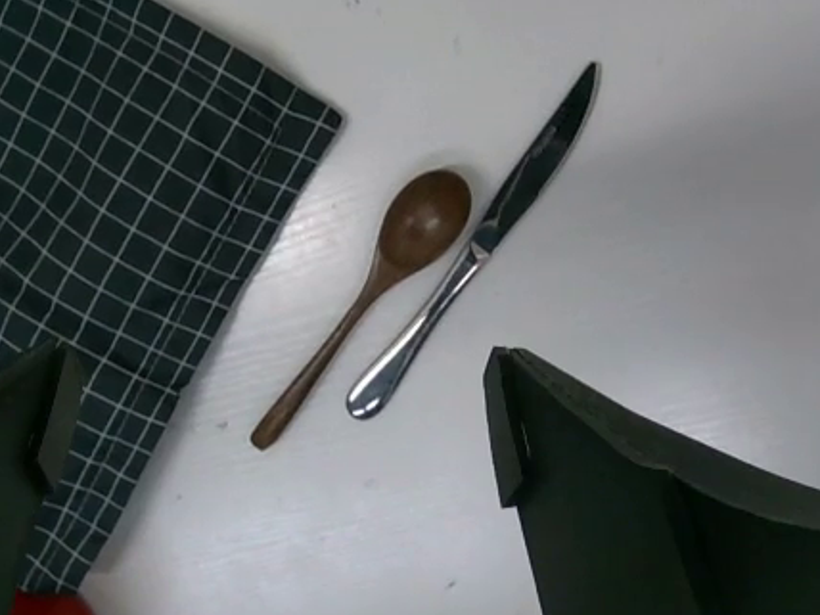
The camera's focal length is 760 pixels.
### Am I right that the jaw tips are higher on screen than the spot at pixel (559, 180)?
No.

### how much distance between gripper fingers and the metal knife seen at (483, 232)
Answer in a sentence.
The metal knife seen at (483, 232) is located 8.0 inches from the end effector's fingertips.

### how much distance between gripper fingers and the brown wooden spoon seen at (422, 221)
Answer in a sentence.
The brown wooden spoon seen at (422, 221) is located 7.2 inches from the end effector's fingertips.

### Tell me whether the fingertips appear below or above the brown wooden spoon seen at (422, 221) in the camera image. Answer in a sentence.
In the camera image, the fingertips are below the brown wooden spoon seen at (422, 221).

